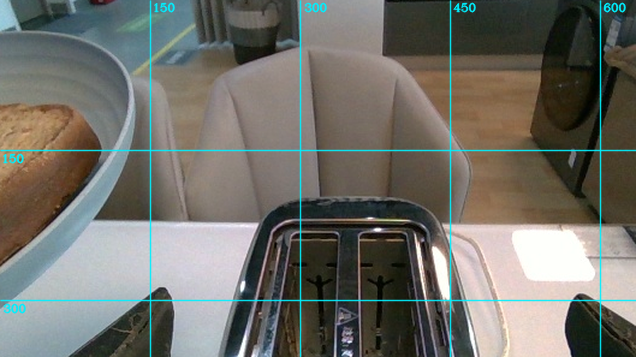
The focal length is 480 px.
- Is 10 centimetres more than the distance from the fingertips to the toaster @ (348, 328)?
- no
